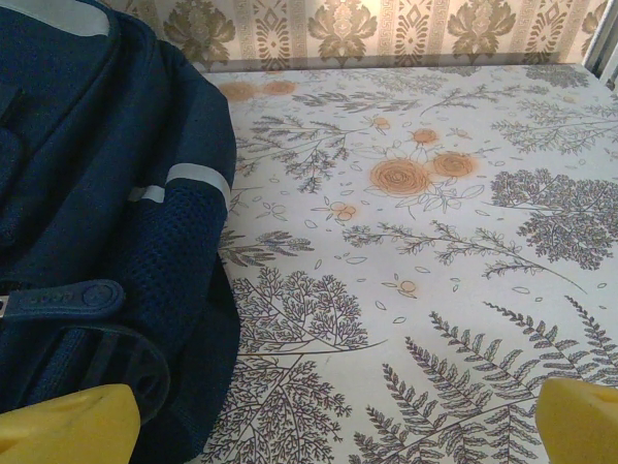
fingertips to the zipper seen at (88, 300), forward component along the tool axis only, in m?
0.03 metres in the pointing direction.
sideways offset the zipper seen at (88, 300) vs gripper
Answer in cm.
Roughly 7 centimetres to the left for the zipper seen at (88, 300).
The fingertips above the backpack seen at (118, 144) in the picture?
No.
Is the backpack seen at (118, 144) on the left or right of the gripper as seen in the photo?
Left.
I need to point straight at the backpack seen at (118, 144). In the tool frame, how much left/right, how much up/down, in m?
To center the backpack seen at (118, 144) on the tool axis, the gripper moves 0.10 metres to the left and 0.04 metres up.
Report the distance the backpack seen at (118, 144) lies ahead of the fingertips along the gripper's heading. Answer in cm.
Still 11 centimetres.
